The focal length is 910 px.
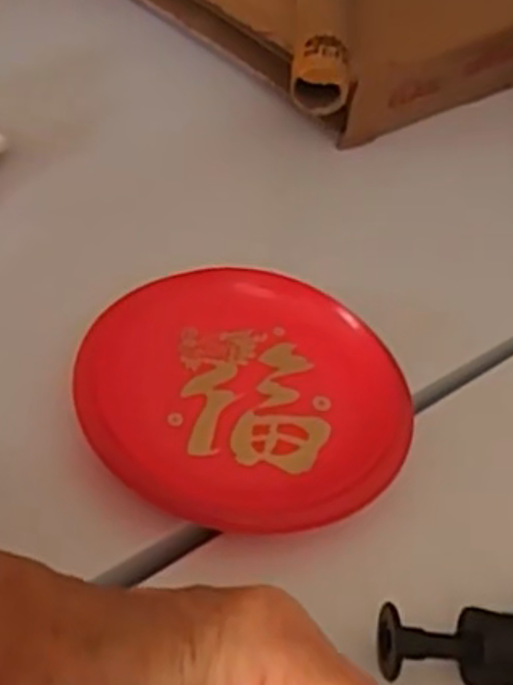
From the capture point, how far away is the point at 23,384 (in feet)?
2.289

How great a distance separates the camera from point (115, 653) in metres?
0.229

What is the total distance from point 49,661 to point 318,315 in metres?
0.297

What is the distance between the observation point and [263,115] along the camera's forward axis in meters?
0.696

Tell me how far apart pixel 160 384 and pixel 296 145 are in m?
0.281

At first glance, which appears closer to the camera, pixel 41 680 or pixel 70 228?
pixel 41 680

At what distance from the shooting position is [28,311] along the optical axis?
0.658m

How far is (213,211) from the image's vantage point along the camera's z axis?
25.93 inches

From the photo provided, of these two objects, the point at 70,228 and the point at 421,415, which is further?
the point at 70,228

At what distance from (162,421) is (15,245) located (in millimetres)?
230

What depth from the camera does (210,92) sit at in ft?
2.323

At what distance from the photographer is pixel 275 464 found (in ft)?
1.504

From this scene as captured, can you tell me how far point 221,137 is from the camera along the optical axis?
686 mm

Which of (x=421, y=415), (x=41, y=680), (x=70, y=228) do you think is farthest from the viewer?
(x=70, y=228)

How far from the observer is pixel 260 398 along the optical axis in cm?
48.1

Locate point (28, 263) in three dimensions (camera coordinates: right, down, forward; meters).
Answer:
(-0.163, -0.057, 0.636)

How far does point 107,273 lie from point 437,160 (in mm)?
258

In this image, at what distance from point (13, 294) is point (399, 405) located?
0.309 meters

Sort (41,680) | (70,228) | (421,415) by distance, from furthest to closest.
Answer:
1. (70,228)
2. (421,415)
3. (41,680)

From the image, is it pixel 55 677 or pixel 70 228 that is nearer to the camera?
pixel 55 677

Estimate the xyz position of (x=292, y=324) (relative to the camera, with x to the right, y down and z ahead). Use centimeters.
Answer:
(1.8, -1.2, 50.2)

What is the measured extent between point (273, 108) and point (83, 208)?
0.560ft

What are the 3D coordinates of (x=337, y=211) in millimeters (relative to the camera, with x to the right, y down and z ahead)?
(56, -93, 642)
